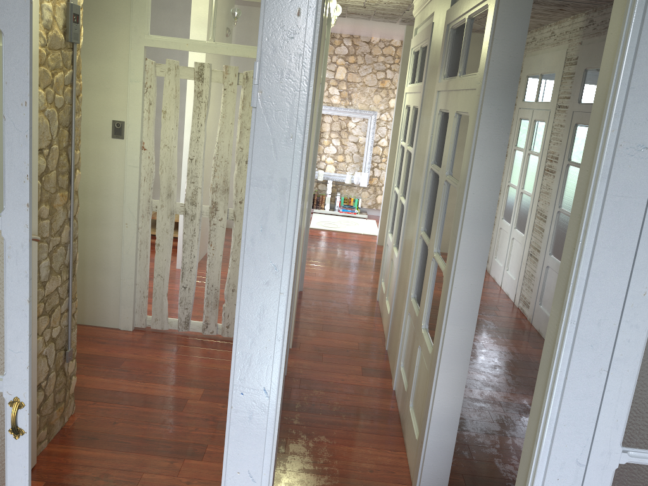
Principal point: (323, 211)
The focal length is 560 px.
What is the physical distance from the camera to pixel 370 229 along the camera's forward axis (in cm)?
875

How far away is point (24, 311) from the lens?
4.57ft

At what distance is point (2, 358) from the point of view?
1.44m

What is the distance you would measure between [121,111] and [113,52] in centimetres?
42

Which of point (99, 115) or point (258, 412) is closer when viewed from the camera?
point (258, 412)

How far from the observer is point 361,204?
9.88 metres

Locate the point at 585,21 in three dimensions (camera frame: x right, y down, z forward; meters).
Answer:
(2.37, -1.73, 5.10)

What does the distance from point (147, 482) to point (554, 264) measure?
3.91 m

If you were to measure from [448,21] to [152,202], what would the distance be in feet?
8.19

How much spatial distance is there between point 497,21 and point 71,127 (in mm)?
2102

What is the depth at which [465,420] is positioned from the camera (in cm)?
368

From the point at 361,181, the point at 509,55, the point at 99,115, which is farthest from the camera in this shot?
the point at 361,181

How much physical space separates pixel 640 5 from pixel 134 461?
9.80 feet

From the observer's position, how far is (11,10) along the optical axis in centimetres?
125

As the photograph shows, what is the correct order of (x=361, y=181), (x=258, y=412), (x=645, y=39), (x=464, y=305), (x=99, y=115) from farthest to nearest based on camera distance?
1. (x=361, y=181)
2. (x=99, y=115)
3. (x=464, y=305)
4. (x=258, y=412)
5. (x=645, y=39)

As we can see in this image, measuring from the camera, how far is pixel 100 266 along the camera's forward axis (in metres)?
4.35

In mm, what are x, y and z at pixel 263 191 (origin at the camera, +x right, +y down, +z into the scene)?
(-140, -47, 1303)

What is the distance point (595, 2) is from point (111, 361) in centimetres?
477

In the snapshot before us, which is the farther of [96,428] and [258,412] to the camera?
[96,428]

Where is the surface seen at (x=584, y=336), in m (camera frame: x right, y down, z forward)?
(0.63, 0.30, 1.35)

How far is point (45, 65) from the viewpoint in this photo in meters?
2.54

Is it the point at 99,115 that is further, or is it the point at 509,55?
the point at 99,115

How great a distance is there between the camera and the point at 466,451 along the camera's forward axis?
335cm
